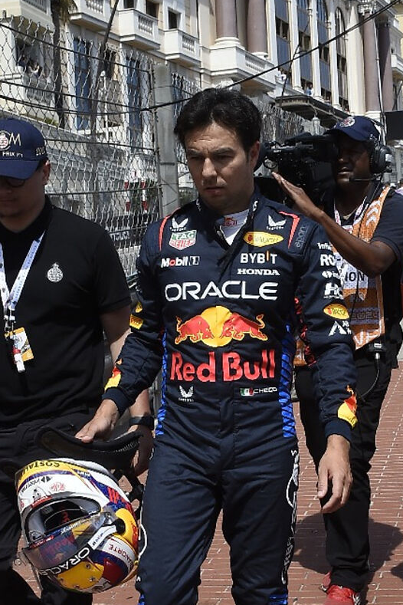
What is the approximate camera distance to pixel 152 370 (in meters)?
4.11

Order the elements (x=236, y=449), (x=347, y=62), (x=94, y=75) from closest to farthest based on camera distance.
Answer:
(x=236, y=449)
(x=94, y=75)
(x=347, y=62)

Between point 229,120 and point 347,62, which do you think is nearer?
point 229,120

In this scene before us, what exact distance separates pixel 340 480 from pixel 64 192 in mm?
4244

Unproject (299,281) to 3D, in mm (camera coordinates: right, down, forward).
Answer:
(307, -64, 3838)

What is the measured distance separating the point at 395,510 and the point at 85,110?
10.7 feet

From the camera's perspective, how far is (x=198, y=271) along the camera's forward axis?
12.5ft

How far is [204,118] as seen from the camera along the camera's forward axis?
12.2 feet

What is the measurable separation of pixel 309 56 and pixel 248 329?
61186 mm

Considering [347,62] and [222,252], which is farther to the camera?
[347,62]

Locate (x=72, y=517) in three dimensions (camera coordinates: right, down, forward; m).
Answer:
(-0.39, 0.65, 3.73)

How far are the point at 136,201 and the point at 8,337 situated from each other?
168 inches

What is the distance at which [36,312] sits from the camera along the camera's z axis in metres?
4.27

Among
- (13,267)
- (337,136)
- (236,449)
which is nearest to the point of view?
(236,449)

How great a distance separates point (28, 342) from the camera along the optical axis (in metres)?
4.28

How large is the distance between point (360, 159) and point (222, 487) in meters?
2.32

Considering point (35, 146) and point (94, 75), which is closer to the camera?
point (35, 146)

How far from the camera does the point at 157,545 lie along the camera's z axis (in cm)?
373

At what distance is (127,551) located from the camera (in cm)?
373

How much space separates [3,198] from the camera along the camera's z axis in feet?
13.9

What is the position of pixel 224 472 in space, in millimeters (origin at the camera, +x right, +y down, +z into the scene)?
(71, 515, 3720)

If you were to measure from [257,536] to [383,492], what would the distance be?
436 centimetres

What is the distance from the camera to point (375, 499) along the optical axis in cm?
776
